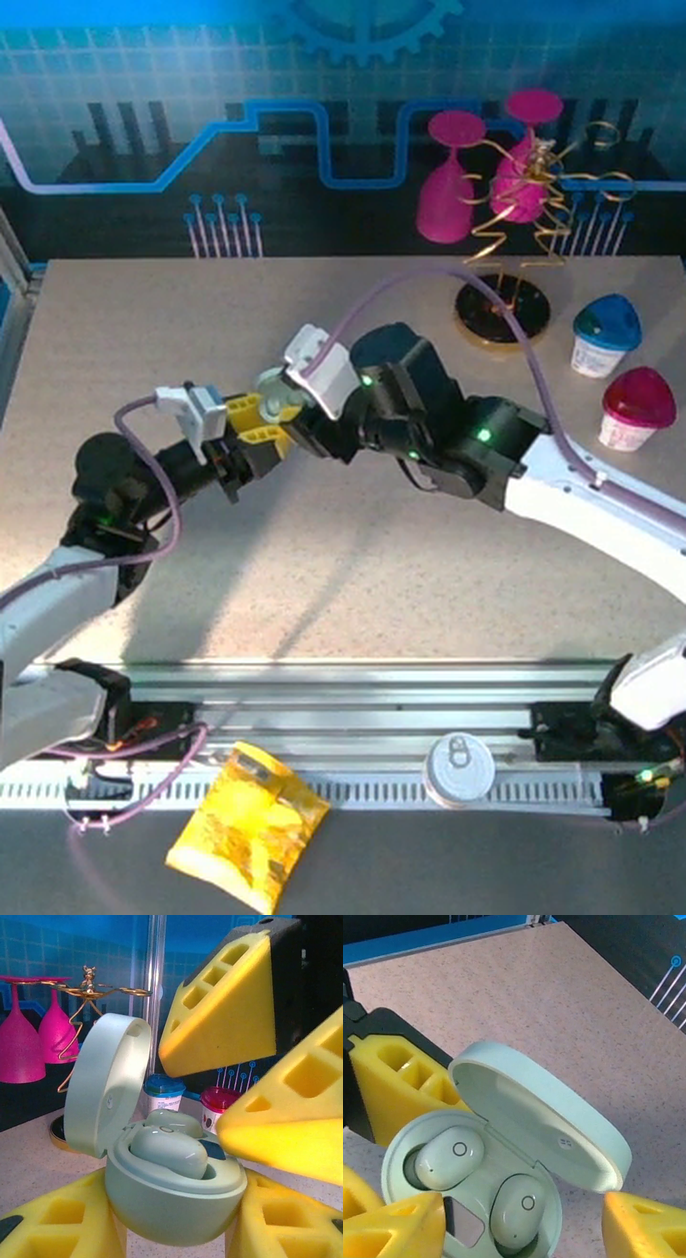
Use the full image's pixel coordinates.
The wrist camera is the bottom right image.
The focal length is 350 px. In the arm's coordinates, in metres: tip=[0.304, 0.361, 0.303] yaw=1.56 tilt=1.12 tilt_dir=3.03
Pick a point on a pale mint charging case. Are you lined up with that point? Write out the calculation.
Pale mint charging case: pixel (500, 1255)
Spot straight below the gripper: (518, 1217)
Offset right in the picture ≈ -0.004 m
Offset up in the picture ≈ -0.009 m
Picture right, in the arm's axes = (cos(yaw), sin(yaw)) = (cos(1.56), sin(1.56)) = (0.011, 1.000)
Picture up, in the arm's axes = (-sin(yaw), cos(yaw)) = (-1.000, 0.011)
Move = offset right × picture right + offset up × picture up = -0.004 × (0.011, 1.000) + (-0.009) × (-1.000, 0.011) = (0.009, -0.004) m
Goal = tip + move = (0.304, 0.361) + (0.009, -0.004) = (0.313, 0.357) m
Distance to move = √(0.009² + (-0.004)²) = 0.010 m
Lined up (within 0.02 m)? 0.010 < 0.02, so yes
